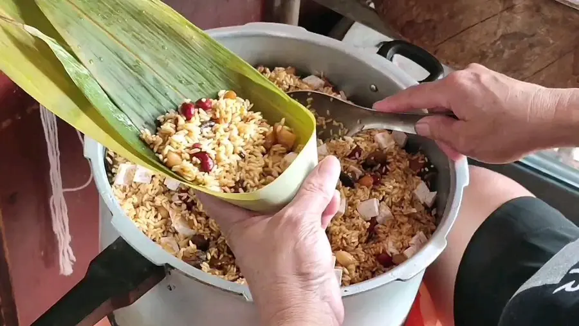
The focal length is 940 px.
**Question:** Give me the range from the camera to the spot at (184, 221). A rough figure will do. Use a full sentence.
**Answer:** The distance from the camera to the spot at (184, 221) is 806 mm.

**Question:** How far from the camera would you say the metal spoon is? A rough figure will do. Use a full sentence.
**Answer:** From the viewpoint of this photo, the metal spoon is 839 mm away.

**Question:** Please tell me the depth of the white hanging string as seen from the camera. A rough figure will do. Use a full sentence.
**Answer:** The distance between the lens and the white hanging string is 892 mm.

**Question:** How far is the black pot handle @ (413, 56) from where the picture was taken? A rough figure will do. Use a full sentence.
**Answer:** The z-distance from the camera to the black pot handle @ (413, 56) is 891 mm.

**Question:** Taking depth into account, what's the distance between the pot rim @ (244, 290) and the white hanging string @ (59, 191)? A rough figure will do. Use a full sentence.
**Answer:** The white hanging string @ (59, 191) lies at a distance from the pot rim @ (244, 290) of about 272 mm.

